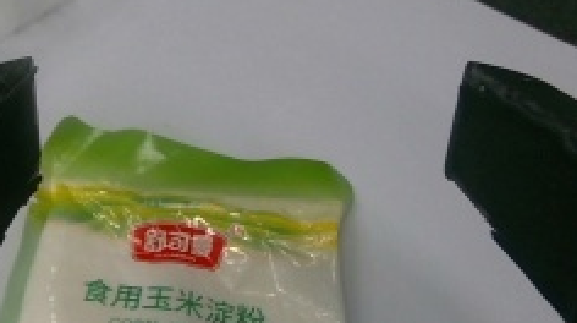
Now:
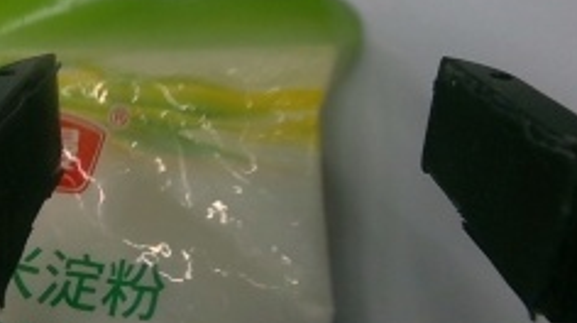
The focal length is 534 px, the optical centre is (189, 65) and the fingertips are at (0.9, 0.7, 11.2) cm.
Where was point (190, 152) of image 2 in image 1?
[273, 251]
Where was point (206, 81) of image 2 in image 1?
[279, 218]
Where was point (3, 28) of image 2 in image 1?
[160, 176]
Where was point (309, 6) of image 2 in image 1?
[325, 177]
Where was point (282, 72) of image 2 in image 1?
[317, 212]
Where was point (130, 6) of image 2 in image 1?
[226, 169]
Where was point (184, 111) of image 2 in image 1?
[268, 229]
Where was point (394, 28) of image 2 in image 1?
[373, 196]
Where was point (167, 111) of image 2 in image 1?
[259, 228]
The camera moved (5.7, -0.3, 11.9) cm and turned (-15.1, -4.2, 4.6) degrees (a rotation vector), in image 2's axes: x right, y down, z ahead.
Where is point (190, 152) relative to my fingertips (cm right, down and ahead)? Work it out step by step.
Same point in image 1: (273, 251)
Lens distortion: small
Without the rotation = (273, 251) rotated by (15.1, 4.2, -4.6) degrees = (317, 97)
Parallax in x = 317 − 190 = 127 px
Pixels from centre = 317 − 189 = 128 px
Depth = (focal length × move right − pixels from centre × move ahead) ÷ parallax = (534 × 5.7 − 128 × 11.9) ÷ 127 = (3043.8 − 1523.2) ÷ 127 = 1520.6 ÷ 127 = 12.0 cm
Right of the camera = (x − centre x) × depth ÷ focal length = (190 − 189) × 12.0 ÷ 534 = 0.0 cm
Down from the camera = (y − centre y) × depth ÷ focal length = (152 − 65) × 12.0 ÷ 534 = 2.0 cm
Offset = (right, down, depth) − fingertips = (0.0, 2.0, 12.0) − (0.9, 0.7, 11.2) = (-0.9, 1.3, 0.8) cm
Would closing now pinch that exact spot? maybe
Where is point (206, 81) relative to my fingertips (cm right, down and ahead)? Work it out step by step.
Same point in image 1: (279, 218)
Lens distortion: small
Without the rotation = (279, 218) rotated by (15.1, 4.2, -4.6) degrees = (322, 66)
Parallax in x = 322 − 206 = 116 px
Pixels from centre = 322 − 189 = 133 px
Depth = (focal length × move right − pixels from centre × move ahead) ÷ parallax = (534 × 5.7 − 133 × 11.9) ÷ 116 = (3043.8 − 1582.7) ÷ 116 = 1461.1 ÷ 116 = 12.6 cm
Right of the camera = (x − centre x) × depth ÷ focal length = (206 − 189) × 12.6 ÷ 534 = 0.4 cm
Down from the camera = (y − centre y) × depth ÷ focal length = (81 − 65) × 12.6 ÷ 534 = 0.4 cm
Offset = (right, down, depth) − fingertips = (0.4, 0.4, 12.6) − (0.9, 0.7, 11.2) = (-0.5, -0.3, 1.4) cm
Would closing now pinch that exact spot? maybe
